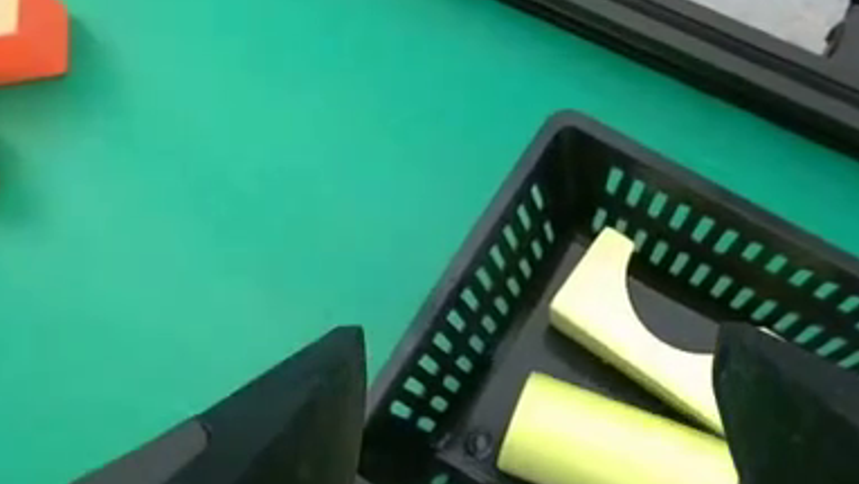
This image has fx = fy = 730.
Is the black tray at column 486, row 350 less than 7.8 cm away from the gripper tips or not? Return a boolean.
Answer:
false
